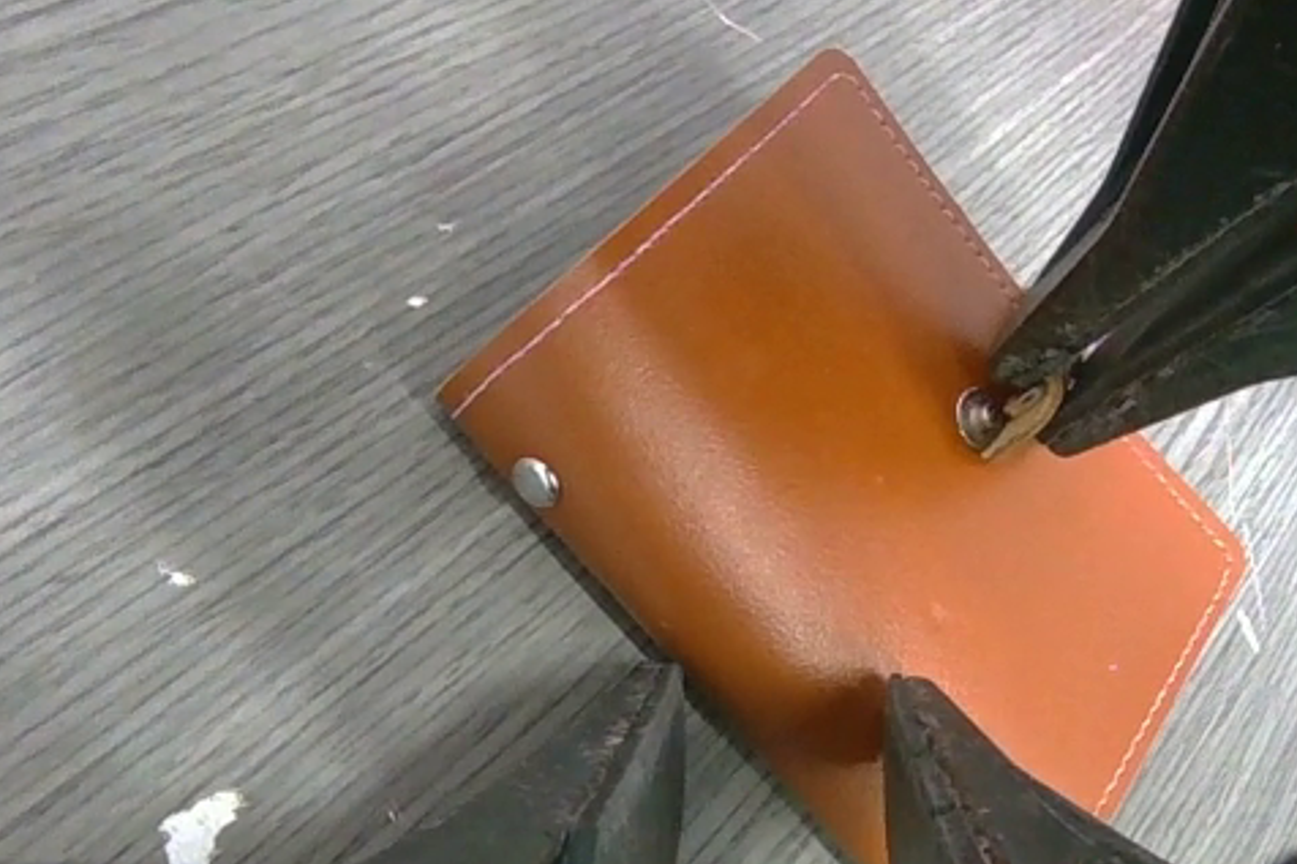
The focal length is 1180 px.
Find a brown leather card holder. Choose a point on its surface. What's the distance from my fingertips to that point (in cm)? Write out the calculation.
Where the fingertips would meet: at (772, 699), depth ≈ 14.9 cm
Brown leather card holder: at (783, 442), depth ≈ 15.1 cm
Ahead = object depth - fingertip depth = 15.1 - 14.9 = 0.2 cm
Right of the fingertips ≈ 0.1 cm
Down from the fingertips ≈ -3.2 cm
Total distance = sqrt(ahead^2 + right^2 + down^2) = sqrt(0.2^2 + 0.1^2 + (-3.2)^2) = 3.2 cm
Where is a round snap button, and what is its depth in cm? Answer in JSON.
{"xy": [982, 415], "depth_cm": 16.3}
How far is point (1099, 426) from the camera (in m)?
0.152
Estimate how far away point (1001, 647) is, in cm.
16.3
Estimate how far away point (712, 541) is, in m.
0.145
